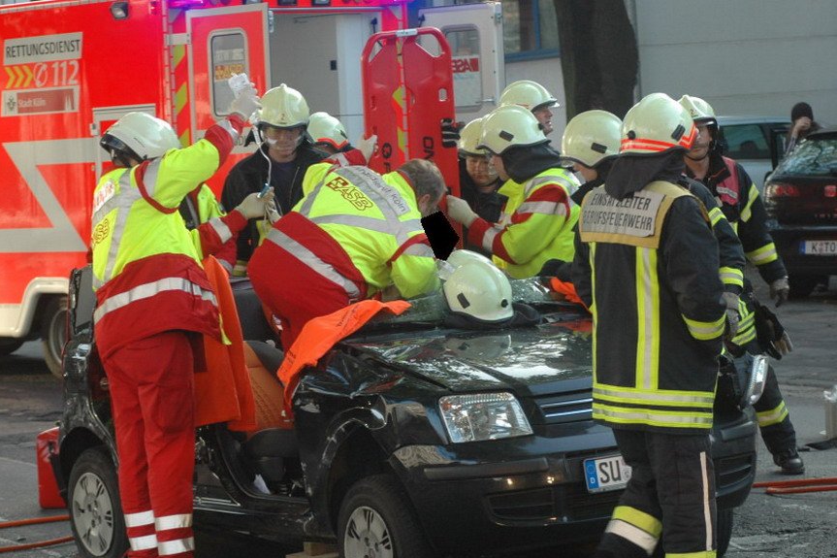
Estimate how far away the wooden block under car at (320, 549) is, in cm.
1326.6
